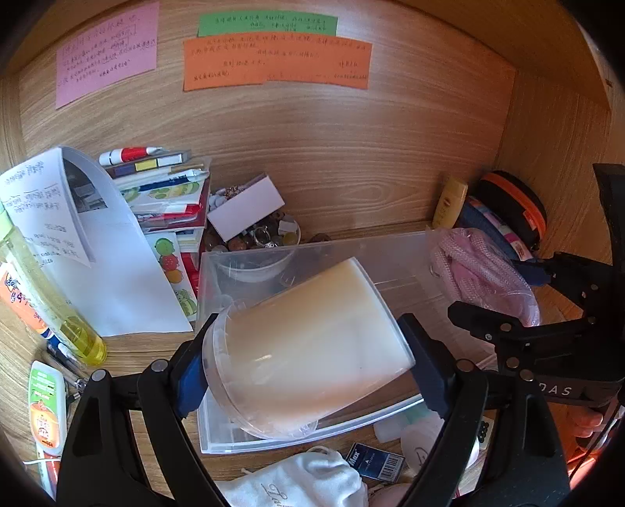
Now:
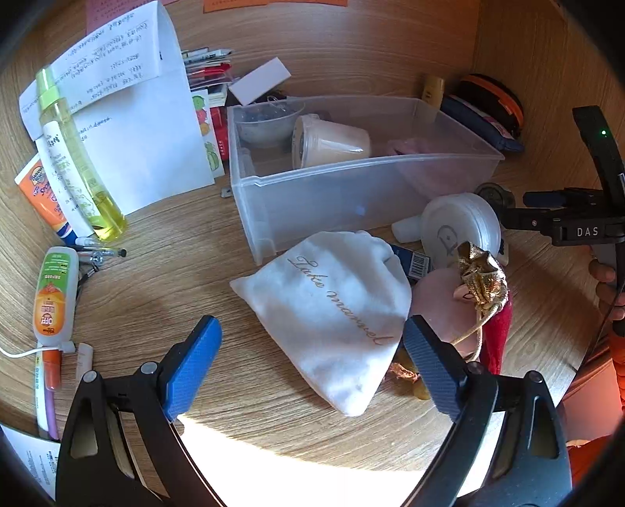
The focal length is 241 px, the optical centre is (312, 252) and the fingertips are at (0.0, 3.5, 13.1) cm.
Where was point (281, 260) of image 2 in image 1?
[255, 483]
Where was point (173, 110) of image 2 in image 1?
[134, 264]
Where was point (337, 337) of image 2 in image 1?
out of view
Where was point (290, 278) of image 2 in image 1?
[263, 502]
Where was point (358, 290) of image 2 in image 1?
out of view
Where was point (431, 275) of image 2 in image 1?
[394, 489]
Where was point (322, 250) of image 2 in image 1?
[293, 484]
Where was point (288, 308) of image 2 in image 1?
out of view
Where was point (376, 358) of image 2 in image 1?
out of view
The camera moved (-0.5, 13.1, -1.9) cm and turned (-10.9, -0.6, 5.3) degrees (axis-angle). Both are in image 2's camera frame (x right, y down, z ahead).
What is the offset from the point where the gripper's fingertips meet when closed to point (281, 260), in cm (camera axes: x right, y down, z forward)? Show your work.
Match in image 1: (255, 483)
Lens distortion: too large to triangulate
Estimated depth ≈ 14.4 cm
Right of the camera = (x - centre x) * depth / focal length = (281 - 312) * 14.4 / 241 = -1.9 cm
Down from the camera = (y - centre y) * depth / focal length = (260 - 252) * 14.4 / 241 = 0.5 cm
Offset = (right, down, depth) - fingertips = (-1.9, 0.5, 14.4) - (0.0, 3.5, 13.1) = (-1.9, -3.0, 1.3) cm
Would the fingertips close on that exact spot? no
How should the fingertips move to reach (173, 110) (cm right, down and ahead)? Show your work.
Match in image 1: (134, 264)
Lens distortion: too large to triangulate
Estimated depth ≈ 17.2 cm
Right of the camera ≈ -13.4 cm
Down from the camera ≈ -13.6 cm
Offset = (right, down, depth) - fingertips = (-13.4, -13.6, 17.2) - (0.0, 3.5, 13.1) = (-13.4, -17.1, 4.1) cm
Would the fingertips close on that exact spot? no
